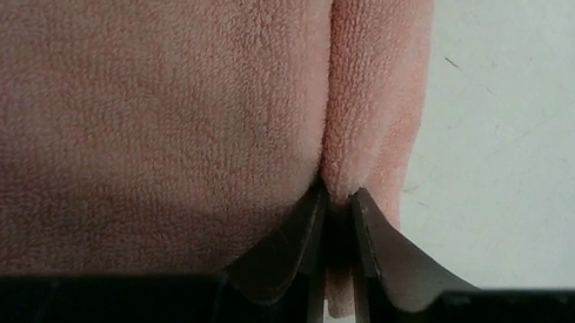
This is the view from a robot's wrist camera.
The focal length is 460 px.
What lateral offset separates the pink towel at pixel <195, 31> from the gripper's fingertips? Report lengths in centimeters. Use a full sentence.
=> To be in line with the pink towel at pixel <195, 31>, the fingertips should slide 3.7 cm to the left.
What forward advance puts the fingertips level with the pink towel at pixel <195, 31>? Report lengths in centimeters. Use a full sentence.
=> Along where the gripper points, the separation between its tips and the pink towel at pixel <195, 31> is 1.8 cm.
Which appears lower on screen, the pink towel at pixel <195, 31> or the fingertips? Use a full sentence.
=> The fingertips are lower in the picture.
